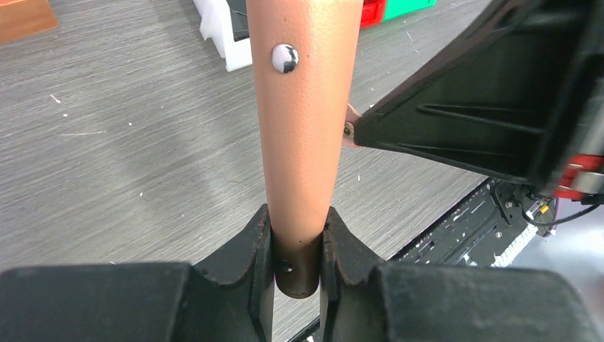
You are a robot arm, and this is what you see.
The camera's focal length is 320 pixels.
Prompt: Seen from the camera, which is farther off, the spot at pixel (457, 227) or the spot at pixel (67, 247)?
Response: The spot at pixel (457, 227)

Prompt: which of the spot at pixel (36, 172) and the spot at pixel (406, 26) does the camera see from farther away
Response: The spot at pixel (406, 26)

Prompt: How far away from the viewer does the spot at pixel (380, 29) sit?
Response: 19.1 in

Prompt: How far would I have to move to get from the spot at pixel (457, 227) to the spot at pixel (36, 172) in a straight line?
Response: 20.6 in

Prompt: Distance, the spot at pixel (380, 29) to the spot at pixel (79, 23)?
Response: 15.2 in

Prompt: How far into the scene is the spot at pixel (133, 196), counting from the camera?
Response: 12.4 in

